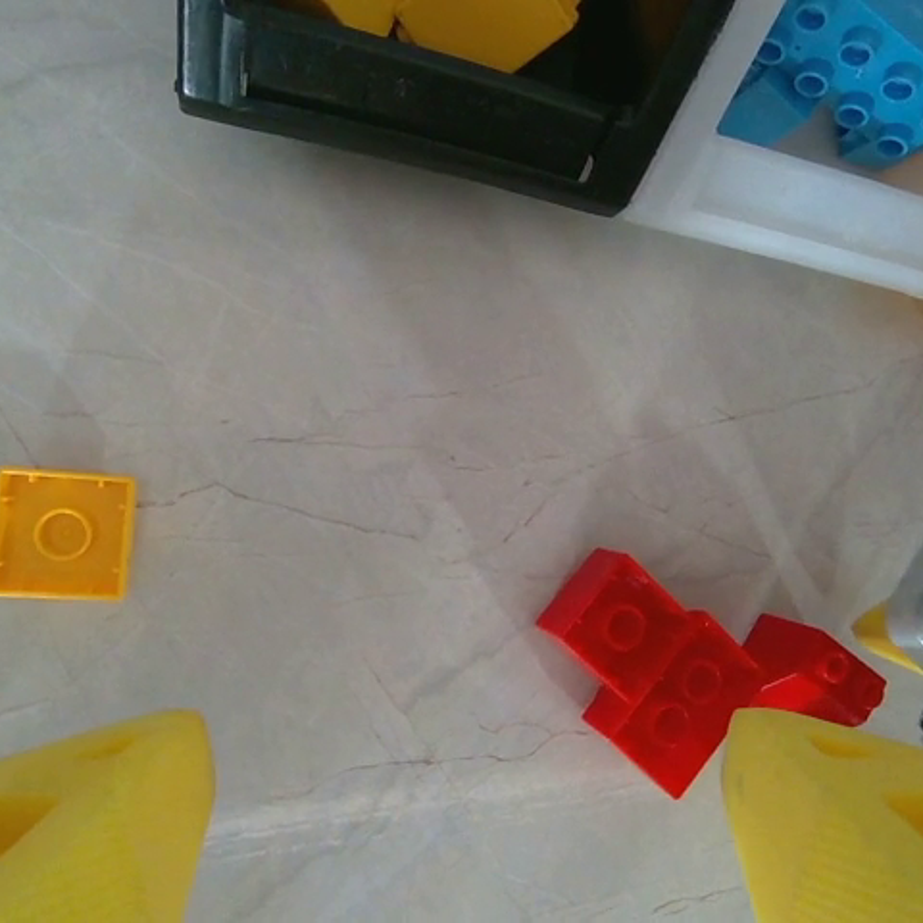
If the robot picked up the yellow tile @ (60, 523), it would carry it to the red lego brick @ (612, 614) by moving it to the right in the frame.
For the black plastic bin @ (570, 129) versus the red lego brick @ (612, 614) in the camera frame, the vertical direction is up.
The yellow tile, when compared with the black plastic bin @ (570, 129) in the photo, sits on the left.
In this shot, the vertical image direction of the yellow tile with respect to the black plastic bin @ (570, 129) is down.
